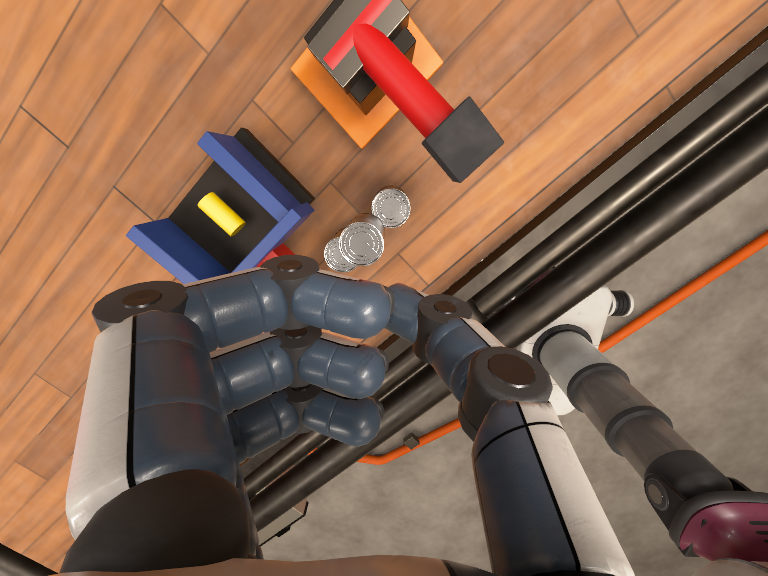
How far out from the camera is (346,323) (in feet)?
0.27

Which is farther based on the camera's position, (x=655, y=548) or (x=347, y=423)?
(x=655, y=548)

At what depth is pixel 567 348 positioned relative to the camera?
98.6 centimetres

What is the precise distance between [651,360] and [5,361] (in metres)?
2.52

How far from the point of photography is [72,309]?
26.99 inches

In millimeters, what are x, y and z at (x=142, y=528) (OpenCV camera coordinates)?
(-26, 26, 35)

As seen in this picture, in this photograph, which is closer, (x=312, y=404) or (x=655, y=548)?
(x=312, y=404)

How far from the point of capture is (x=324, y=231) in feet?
2.02

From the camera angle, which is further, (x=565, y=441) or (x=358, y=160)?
(x=358, y=160)

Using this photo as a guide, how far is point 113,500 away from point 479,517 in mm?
2726

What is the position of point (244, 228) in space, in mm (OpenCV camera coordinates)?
(-255, -109, 593)

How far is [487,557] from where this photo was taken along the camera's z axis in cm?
233.5

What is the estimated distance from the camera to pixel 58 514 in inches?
35.78

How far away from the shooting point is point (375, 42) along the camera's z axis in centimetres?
36.8

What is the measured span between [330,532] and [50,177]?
2.56 metres

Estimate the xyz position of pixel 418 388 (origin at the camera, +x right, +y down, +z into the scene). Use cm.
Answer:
(8.3, 24.3, 78.5)

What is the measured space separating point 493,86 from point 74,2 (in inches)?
26.23

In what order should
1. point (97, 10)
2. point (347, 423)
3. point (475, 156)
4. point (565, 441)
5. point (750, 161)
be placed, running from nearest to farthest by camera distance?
point (565, 441) → point (347, 423) → point (475, 156) → point (97, 10) → point (750, 161)

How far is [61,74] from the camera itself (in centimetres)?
53.6

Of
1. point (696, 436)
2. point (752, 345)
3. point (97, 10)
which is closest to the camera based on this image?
point (97, 10)

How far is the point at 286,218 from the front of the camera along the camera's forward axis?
1.609 ft

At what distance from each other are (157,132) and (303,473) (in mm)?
862

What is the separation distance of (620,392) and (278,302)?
966 millimetres
